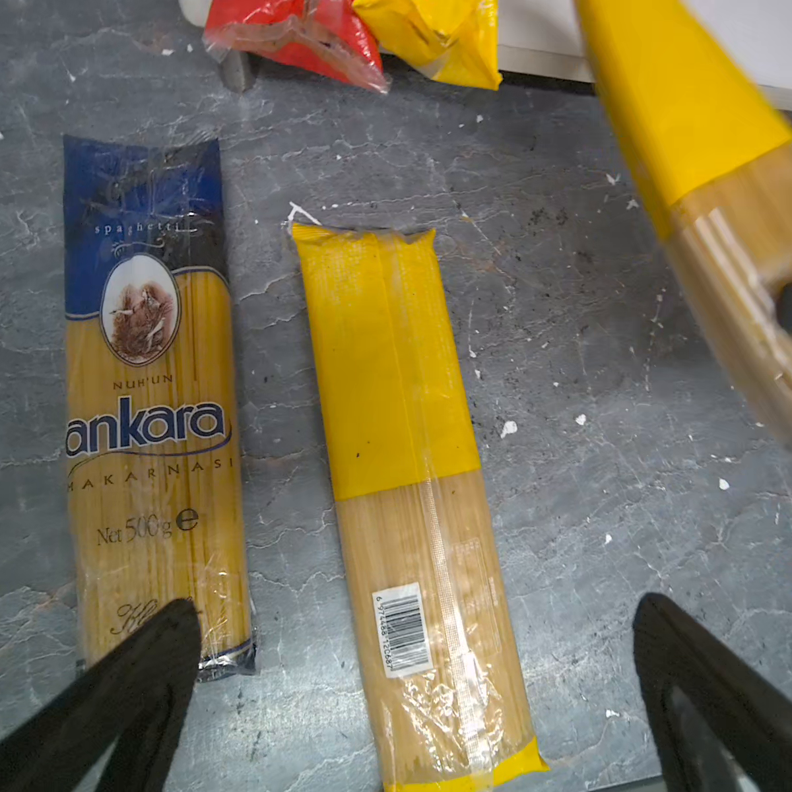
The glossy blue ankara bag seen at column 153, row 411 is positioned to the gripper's left.
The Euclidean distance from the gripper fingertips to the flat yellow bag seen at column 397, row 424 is 153 mm.
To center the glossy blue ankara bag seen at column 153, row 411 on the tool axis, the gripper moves 127 mm to the left and 23 mm down.
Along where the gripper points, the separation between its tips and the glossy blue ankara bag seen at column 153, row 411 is 126 mm.
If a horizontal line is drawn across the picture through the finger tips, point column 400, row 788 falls below it.
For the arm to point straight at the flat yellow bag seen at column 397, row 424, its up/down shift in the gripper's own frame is 44 mm down.
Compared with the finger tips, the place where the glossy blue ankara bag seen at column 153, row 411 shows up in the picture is higher.
